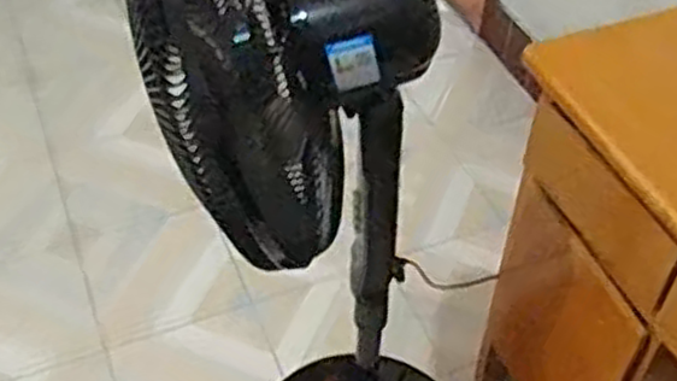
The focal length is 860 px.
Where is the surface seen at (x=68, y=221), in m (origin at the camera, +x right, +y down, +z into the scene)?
(-0.597, 0.068, 1.898)

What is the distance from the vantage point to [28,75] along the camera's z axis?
7.066ft

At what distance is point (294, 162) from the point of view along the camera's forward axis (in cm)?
90.8

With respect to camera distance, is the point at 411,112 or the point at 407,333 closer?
the point at 407,333

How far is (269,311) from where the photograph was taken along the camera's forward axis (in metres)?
1.733

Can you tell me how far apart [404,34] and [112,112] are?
141.9cm

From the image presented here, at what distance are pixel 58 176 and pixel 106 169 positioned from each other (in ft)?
0.353

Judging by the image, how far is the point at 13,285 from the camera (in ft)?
5.780

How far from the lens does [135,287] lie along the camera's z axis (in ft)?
5.853

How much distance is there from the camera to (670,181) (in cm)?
141.9

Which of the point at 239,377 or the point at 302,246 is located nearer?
the point at 302,246

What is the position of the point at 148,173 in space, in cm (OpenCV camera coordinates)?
(-43.9, -4.0, 199.0)

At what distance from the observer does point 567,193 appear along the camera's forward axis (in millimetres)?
1201

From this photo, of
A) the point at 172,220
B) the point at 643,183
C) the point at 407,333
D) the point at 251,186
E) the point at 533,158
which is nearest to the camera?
the point at 251,186

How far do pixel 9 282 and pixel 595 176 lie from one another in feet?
3.958

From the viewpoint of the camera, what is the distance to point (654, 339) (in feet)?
3.466

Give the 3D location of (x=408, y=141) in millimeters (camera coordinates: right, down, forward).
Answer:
(165, -114, 2002)

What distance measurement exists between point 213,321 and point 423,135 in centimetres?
67.2

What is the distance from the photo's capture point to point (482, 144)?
2.033 meters

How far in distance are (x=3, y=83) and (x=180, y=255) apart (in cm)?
69.1

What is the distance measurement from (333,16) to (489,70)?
5.128ft

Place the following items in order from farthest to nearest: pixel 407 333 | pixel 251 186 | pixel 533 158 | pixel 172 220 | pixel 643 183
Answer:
pixel 172 220, pixel 407 333, pixel 533 158, pixel 643 183, pixel 251 186
